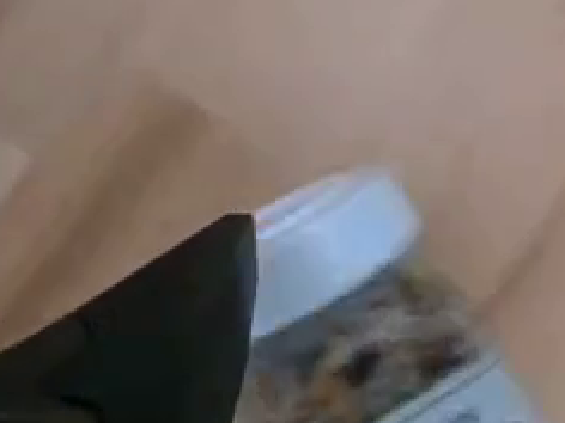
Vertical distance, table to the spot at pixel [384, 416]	4.2 cm
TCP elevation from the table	5.4 cm
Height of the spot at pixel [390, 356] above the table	3.9 cm
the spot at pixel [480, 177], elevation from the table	0.0 cm
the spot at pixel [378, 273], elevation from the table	3.5 cm
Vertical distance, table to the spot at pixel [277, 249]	3.4 cm
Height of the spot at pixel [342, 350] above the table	3.8 cm
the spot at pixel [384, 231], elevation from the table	3.5 cm
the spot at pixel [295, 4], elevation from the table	0.0 cm
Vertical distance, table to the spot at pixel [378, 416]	4.2 cm
